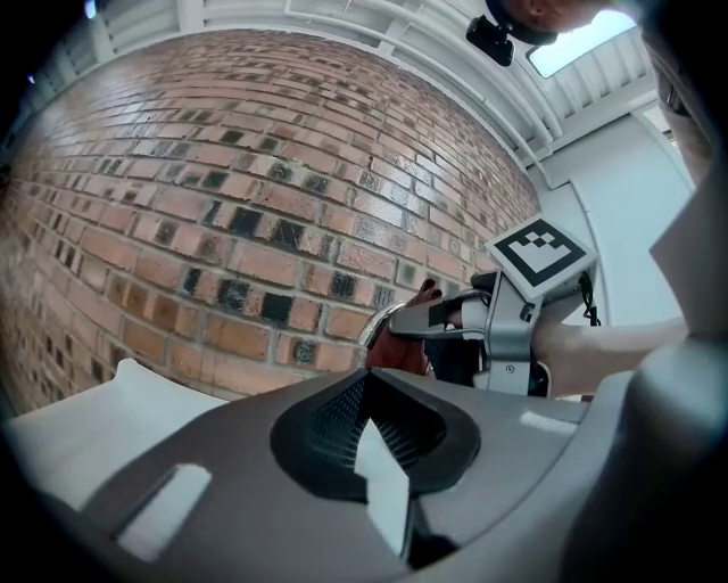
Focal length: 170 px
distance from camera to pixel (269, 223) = 26.0 centimeters.
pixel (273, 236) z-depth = 26.1 centimeters.
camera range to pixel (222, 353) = 21.1 centimeters.
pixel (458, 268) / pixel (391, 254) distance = 20.6 centimeters.
